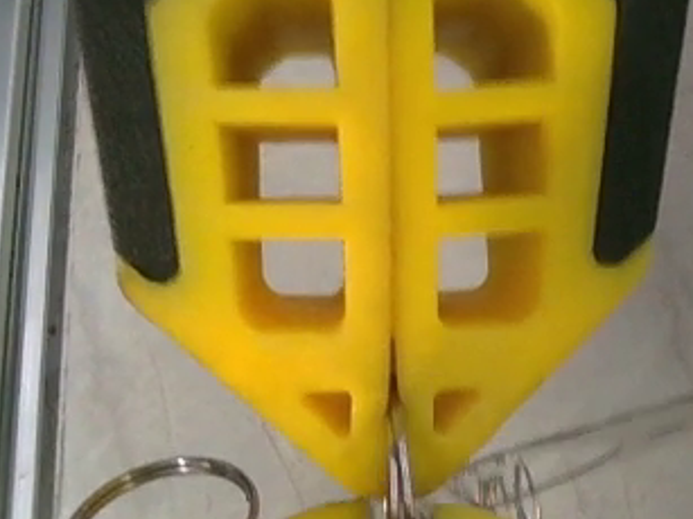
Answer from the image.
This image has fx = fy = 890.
- the camera and the point at column 312, row 373 more than 5.7 cm apart? Answer in JSON.
- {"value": true}
- How far back from the lens is the point at column 195, row 353, in centimeters? Answer in JSON.
- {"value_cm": 8.7}
- Depth reading at the point at column 5, row 262, in centimeters? Answer in JSON.
- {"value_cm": 29.6}
